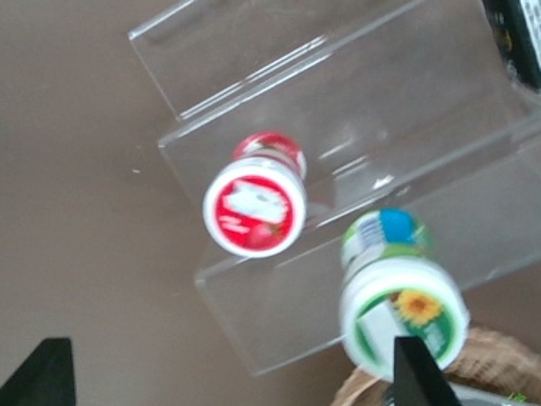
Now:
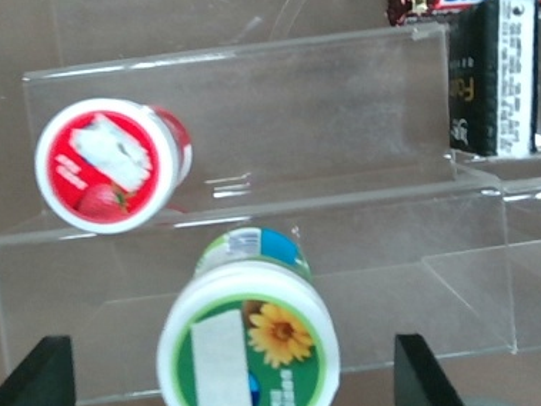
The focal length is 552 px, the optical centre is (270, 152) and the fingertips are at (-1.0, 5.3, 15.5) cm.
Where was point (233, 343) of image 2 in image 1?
[388, 321]
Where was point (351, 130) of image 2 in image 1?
[422, 90]
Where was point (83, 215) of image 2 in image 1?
[253, 248]
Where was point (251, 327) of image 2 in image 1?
[396, 309]
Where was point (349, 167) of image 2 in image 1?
[430, 120]
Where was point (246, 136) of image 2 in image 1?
[339, 126]
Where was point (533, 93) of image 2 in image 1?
out of view
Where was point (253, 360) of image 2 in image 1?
[404, 327]
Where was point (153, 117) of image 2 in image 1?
[273, 168]
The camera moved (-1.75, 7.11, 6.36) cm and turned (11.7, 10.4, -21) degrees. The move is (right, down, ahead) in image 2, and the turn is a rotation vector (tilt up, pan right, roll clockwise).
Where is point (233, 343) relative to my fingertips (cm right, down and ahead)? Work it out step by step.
In image 1: (388, 321)
Lens distortion: small
Corrected for the turn = (388, 321) rotated by (-11.7, -10.4, 21) degrees = (199, 465)
Shift in y = 465 - 343 = 122 px
Pixels from centre = 465 - 152 = 313 px
Depth = (focal length * move down - pixels from centre * move ahead) / shift = (552 * 7.11 - 313 * 6.36) / 122 = (3924.72 - 1990.68) / 122 = 1934.04 / 122 = 15.9 cm
Right of the camera = (x - centre x) * depth / focal length = (233 - 270) * 15.9 / 552 = -1.1 cm
Down from the camera = (y - centre y) * depth / focal length = (343 - 152) * 15.9 / 552 = 5.5 cm
Offset = (right, down, depth) - fingertips = (-1.1, 5.5, 15.9) - (-1.0, 5.3, 15.5) = (-0.1, 0.2, 0.4) cm
Is that point where the fingertips would close? yes
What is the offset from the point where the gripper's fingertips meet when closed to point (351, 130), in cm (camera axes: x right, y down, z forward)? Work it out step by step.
In image 1: (422, 90)
Lens distortion: small
Corrected for the turn = (422, 90) rotated by (-11.7, -10.4, 21) degrees = (312, 240)
Shift in y = 240 - 130 = 110 px
Pixels from centre = 240 - 152 = 88 px
Depth = (focal length * move down - pixels from centre * move ahead) / shift = (552 * 7.11 - 88 * 6.36) / 110 = (3924.72 - 559.68) / 110 = 3365.04 / 110 = 30.6 cm
Right of the camera = (x - centre x) * depth / focal length = (351 - 270) * 30.6 / 552 = 4.5 cm
Down from the camera = (y - centre y) * depth / focal length = (130 - 152) * 30.6 / 552 = -1.2 cm
Offset = (right, down, depth) - fingertips = (4.5, -1.2, 30.6) - (-1.0, 5.3, 15.5) = (5.5, -6.5, 15.1) cm
Is that point where the fingertips would close? no
